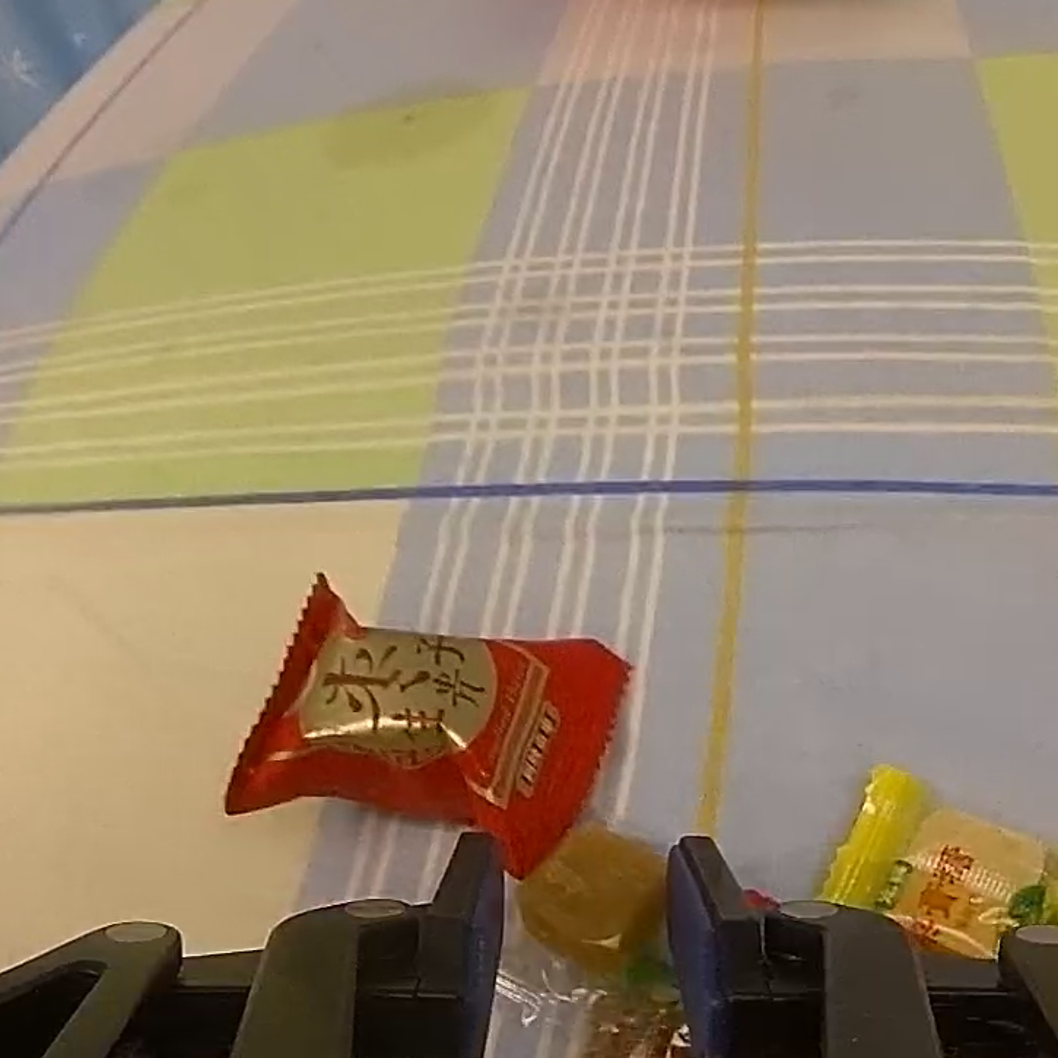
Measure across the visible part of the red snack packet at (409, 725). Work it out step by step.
Actual size ≈ 6.0 cm
Endpoints: (272, 693), (597, 771)
Size in the image = √((597 − 272)² + (771 − 693)²) = 334 px
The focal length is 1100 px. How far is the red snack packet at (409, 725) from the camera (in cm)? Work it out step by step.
Distance from the camera = focal length × actual size ÷ size in the image = 1100 × 6.0 ÷ 334 = 19.8 cm
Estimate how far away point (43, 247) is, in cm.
37.2
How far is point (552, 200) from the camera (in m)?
0.300
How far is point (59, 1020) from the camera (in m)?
0.079
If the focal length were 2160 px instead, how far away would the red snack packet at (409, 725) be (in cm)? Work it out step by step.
Distance from the camera = focal length × actual size ÷ size in the image = 2160 × 6.0 ÷ 334 = 38.8 cm
